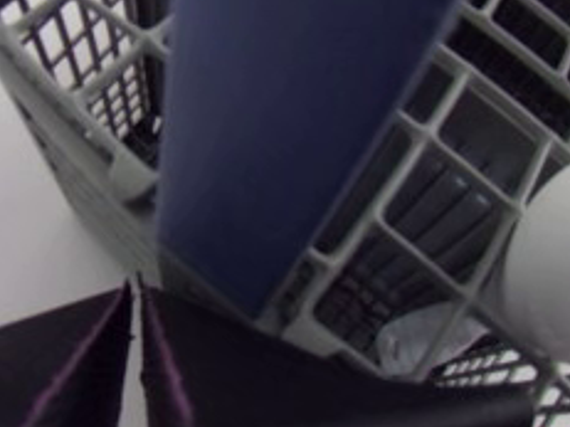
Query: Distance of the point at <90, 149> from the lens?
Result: 8.6 cm.
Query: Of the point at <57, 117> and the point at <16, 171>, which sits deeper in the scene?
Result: Looks like the point at <16, 171>.
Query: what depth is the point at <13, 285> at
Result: 18.1 cm.
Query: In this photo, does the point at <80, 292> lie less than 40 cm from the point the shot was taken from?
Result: Yes
